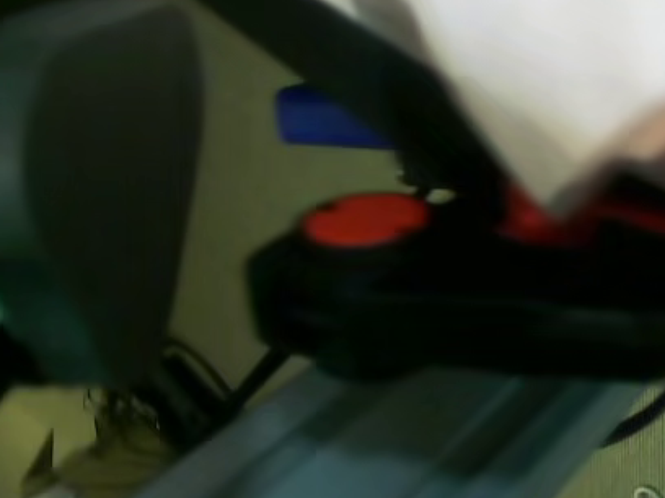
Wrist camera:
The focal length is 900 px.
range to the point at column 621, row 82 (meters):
0.120
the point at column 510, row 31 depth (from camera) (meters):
0.126
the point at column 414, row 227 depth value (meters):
0.159
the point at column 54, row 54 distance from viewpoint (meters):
0.074
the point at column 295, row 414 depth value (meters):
0.217
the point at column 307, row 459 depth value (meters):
0.209
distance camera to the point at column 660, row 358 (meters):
0.135
